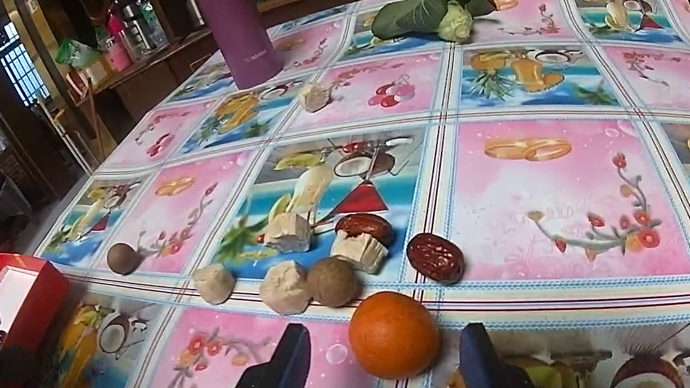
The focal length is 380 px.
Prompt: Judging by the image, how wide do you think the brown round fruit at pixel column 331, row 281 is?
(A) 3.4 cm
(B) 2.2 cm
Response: B

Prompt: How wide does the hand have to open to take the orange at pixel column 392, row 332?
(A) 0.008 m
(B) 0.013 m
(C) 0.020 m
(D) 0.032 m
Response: D

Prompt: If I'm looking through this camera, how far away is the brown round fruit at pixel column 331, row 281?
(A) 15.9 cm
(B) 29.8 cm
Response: A

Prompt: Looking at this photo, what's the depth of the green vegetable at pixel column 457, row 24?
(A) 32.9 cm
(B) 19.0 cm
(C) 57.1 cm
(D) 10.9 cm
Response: A

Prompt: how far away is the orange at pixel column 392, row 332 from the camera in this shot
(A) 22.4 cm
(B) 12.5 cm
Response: B

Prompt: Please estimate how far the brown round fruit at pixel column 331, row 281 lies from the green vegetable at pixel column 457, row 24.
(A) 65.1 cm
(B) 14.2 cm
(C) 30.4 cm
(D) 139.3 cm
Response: C

